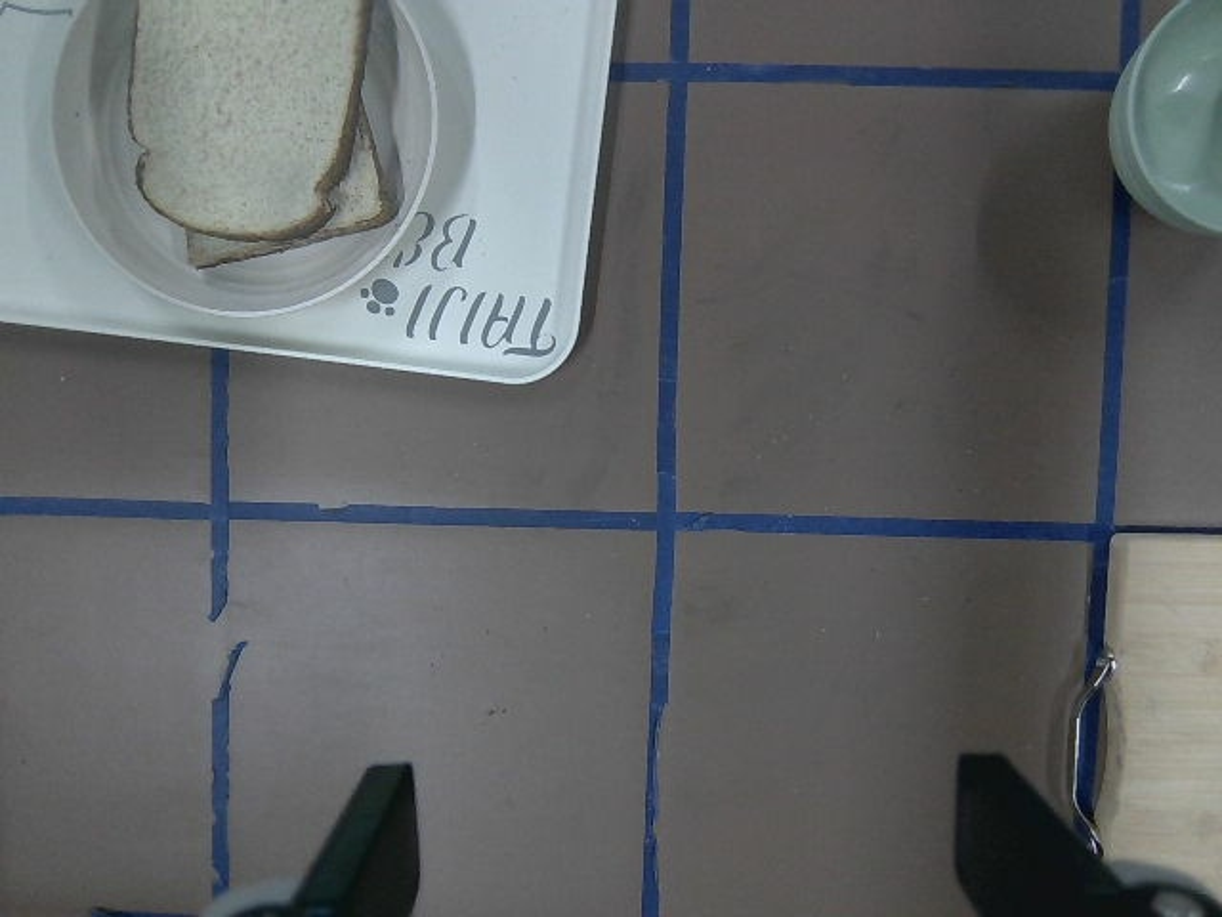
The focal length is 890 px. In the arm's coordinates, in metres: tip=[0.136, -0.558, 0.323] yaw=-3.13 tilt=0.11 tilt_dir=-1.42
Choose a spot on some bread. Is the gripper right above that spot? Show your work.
Bread: pixel (243, 96)
Spot straight below the gripper: (648, 561)
Offset right in the picture: about -0.193 m
Offset up in the picture: about 0.237 m
Picture right, in the arm's axes = (cos(yaw), sin(yaw)) = (cos(-3.13), sin(-3.13)) = (-1.000, -0.012)
Picture up, in the arm's axes = (-sin(yaw), cos(yaw)) = (0.012, -1.000)
Move = offset right * picture right + offset up * picture up = -0.193 * (-1.000, -0.012) + 0.237 * (0.012, -1.000) = (0.196, -0.235) m
Target = tip + move = (0.136, -0.558) + (0.196, -0.235) = (0.332, -0.793) m
Distance to move = sqrt(0.196^2 + (-0.235)^2) = 0.306 m
Lined up (within 0.02 m)? 0.306 >= 0.02, so no
